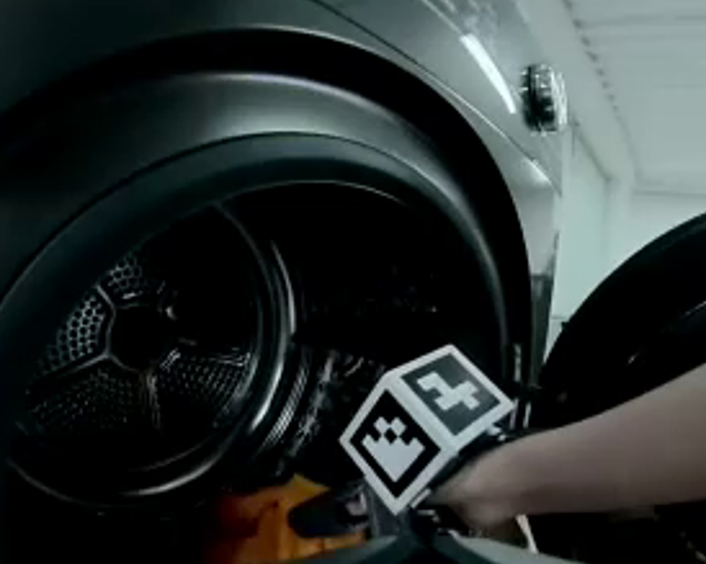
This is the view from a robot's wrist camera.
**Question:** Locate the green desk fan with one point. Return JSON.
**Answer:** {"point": null}

**Question:** Note to self: check how much farther the drum at (x=148, y=354) is from the camera than the spot at (x=496, y=300). [cm] Return JSON.
**Answer:** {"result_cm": 28.3}

